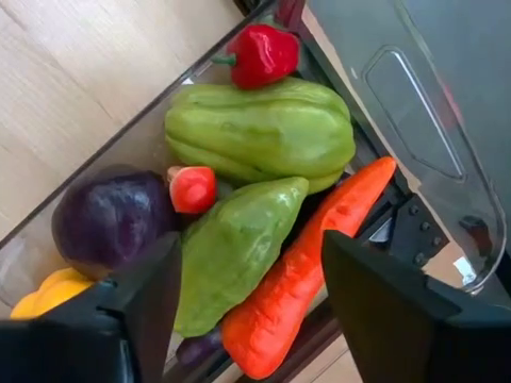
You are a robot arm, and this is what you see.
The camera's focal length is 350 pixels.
A pointer held at the small red pepper at (263,51) should indicate the purple eggplant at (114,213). Which way in the image does it aim horizontally, left or right? Return JSON.
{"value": "left"}
Coming at the small red pepper at (263,51) from the same side as the purple eggplant: is that the right or left in the camera image? Return JSON.
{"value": "left"}
To set a block down between the carrot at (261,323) and the yellow pepper at (64,283) in the image, which side of the carrot should it go on, right or left? Return JSON.
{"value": "left"}
